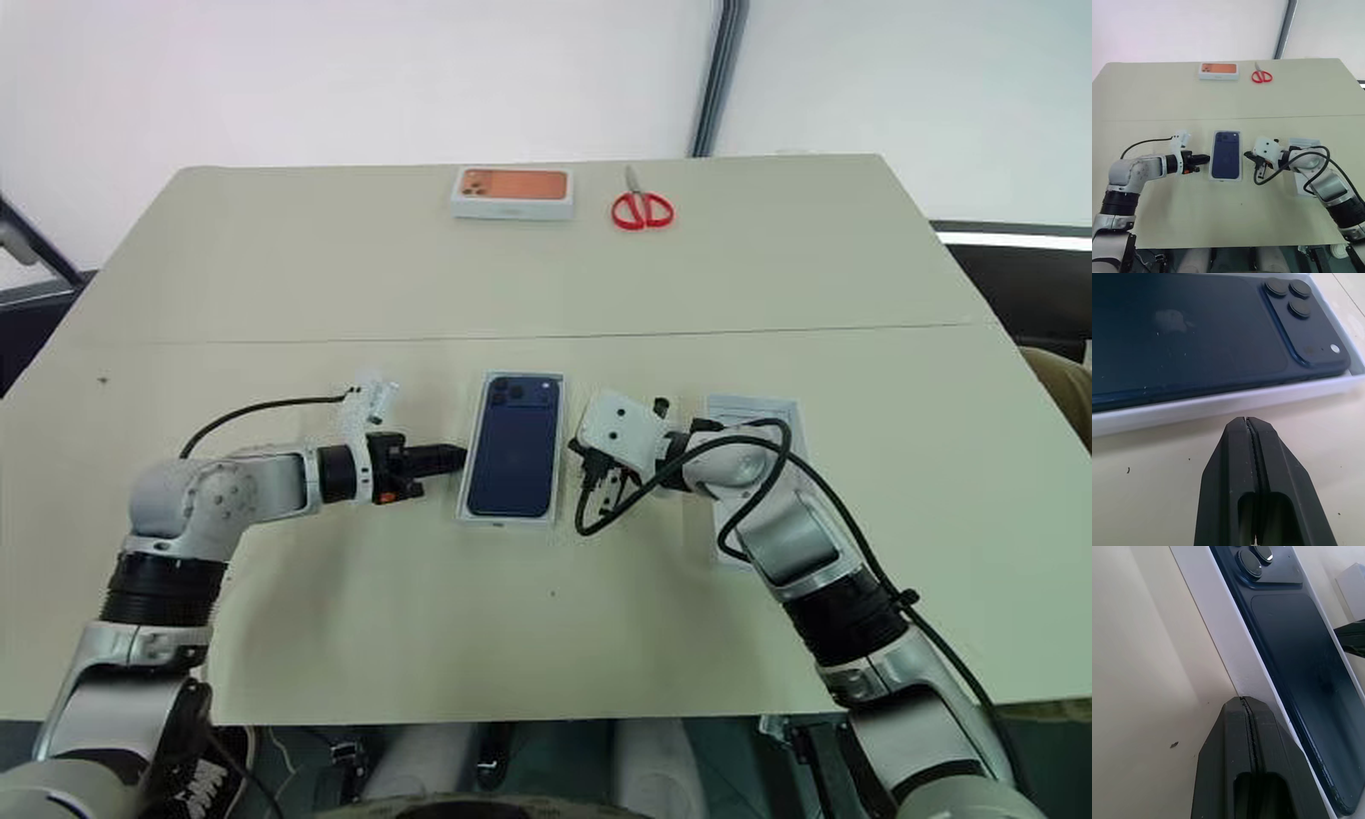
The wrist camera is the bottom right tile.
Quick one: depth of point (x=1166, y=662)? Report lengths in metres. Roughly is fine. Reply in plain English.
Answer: That's 0.09 m.
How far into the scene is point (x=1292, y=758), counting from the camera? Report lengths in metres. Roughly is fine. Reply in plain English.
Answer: That's 0.06 m.
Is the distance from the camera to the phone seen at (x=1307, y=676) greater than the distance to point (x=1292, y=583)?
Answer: no
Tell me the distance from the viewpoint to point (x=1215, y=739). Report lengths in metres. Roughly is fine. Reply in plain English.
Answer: Estimated at 0.07 m.
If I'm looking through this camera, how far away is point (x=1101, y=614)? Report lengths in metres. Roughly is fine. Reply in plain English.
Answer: The camera is 0.08 m from point (x=1101, y=614).
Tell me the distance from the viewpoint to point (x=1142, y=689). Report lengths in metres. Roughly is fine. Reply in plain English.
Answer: I'd say 0.08 m.
